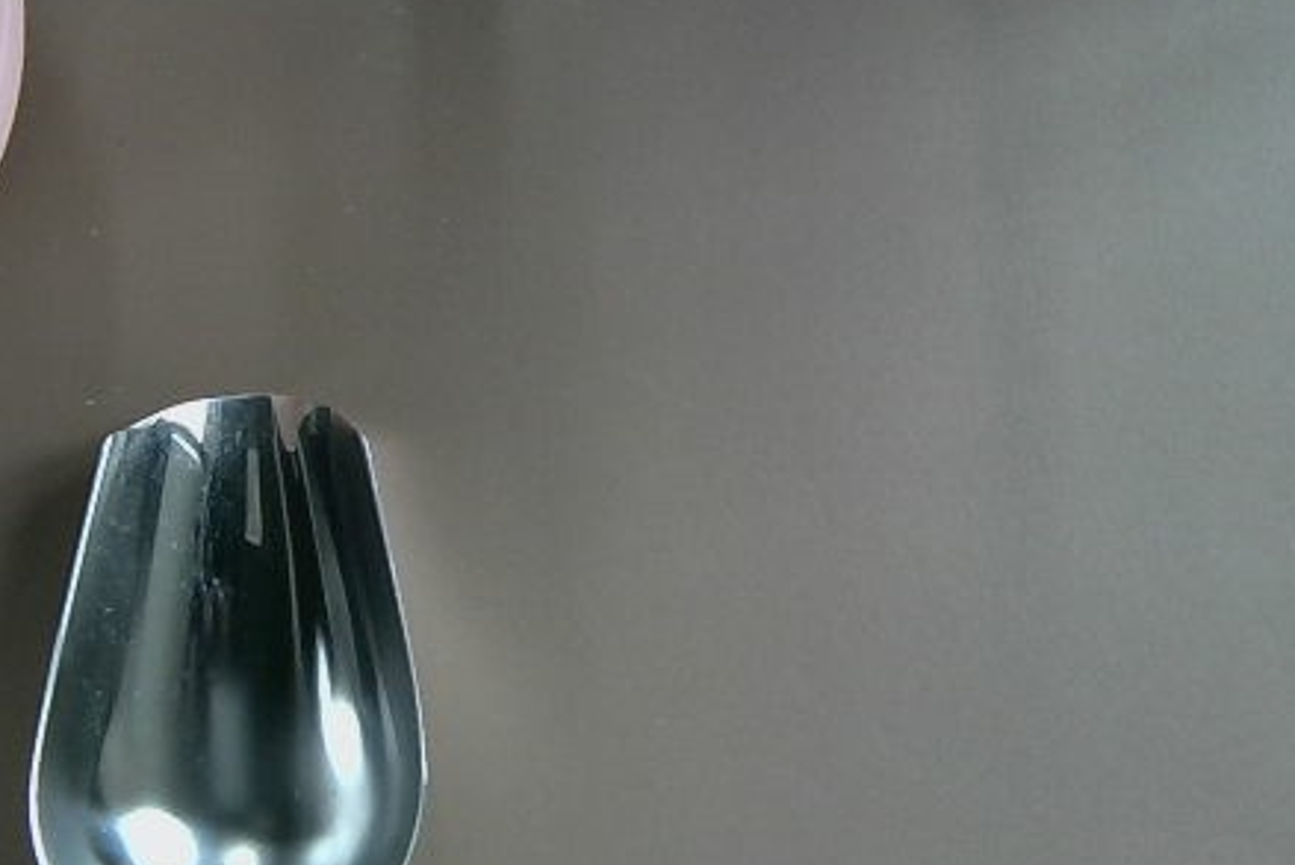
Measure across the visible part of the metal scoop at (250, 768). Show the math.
Real size ≈ 9.8 cm
Edges: (38, 730), (421, 800)
Apparent size = √((421 - 38)² + (800 - 730)²) = 389 px
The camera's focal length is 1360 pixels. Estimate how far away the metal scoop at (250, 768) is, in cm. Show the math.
Depth = focal length · real size / apparent size = 1360 · 9.8 / 389 = 34.3 cm
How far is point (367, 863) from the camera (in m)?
0.34
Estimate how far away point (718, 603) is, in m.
0.36
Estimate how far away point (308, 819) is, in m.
0.34
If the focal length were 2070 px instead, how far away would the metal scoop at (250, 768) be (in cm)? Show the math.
Depth = focal length · real size / apparent size = 2070 · 9.8 / 389 = 52.1 cm
